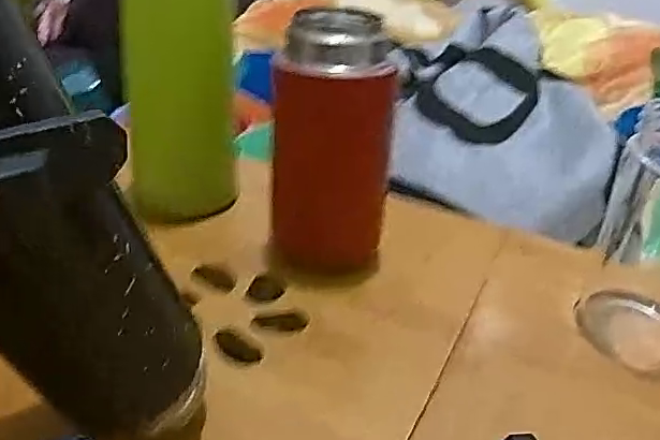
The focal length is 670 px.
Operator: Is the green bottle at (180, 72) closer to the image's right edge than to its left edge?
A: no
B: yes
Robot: A
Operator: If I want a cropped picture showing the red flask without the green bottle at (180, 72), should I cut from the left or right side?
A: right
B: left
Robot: B
